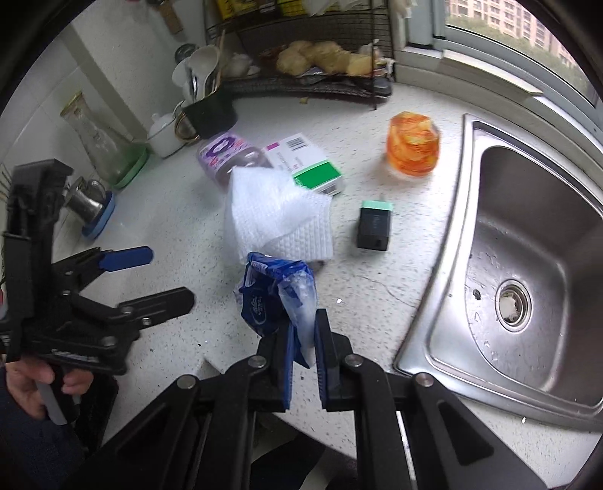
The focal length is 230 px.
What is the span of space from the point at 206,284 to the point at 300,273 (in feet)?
0.55

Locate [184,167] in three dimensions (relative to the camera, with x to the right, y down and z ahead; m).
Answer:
(-0.214, -0.164, 0.353)

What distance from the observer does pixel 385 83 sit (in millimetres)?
284

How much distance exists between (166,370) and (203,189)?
10.00 inches

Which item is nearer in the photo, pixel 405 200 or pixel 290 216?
pixel 290 216

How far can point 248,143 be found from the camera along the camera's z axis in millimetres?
255

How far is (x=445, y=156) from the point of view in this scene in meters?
0.24

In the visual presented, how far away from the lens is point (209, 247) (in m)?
0.26

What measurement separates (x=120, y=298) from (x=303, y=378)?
0.30 m

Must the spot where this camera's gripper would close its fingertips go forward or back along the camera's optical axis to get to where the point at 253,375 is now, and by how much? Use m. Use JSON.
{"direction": "back", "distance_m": 0.059}

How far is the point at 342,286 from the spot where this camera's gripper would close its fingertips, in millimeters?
84

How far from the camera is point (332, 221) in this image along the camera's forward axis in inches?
9.26

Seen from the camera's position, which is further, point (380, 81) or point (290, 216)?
point (380, 81)

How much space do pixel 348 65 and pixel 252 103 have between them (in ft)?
0.76

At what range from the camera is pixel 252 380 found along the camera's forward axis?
0.07 metres

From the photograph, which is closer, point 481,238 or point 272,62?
point 481,238

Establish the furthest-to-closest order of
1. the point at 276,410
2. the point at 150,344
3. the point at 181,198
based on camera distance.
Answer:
the point at 181,198
the point at 150,344
the point at 276,410

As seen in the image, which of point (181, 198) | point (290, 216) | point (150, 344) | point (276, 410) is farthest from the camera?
point (181, 198)

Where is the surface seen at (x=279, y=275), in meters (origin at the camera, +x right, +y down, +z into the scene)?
(-0.012, 0.009, 0.116)

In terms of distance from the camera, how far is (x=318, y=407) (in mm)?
164

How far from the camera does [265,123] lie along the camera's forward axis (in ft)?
1.14

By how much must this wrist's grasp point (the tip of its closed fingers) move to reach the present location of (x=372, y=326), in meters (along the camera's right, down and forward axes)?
(0.059, 0.023, 0.054)

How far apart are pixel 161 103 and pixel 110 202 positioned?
251 mm

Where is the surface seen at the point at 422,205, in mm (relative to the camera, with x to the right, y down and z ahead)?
(130, -57, 219)

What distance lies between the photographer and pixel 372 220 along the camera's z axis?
7.77 inches

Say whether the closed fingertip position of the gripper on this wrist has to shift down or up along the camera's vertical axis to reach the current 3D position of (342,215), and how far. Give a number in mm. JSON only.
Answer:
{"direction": "up", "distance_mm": 81}

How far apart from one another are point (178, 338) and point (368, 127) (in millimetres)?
378
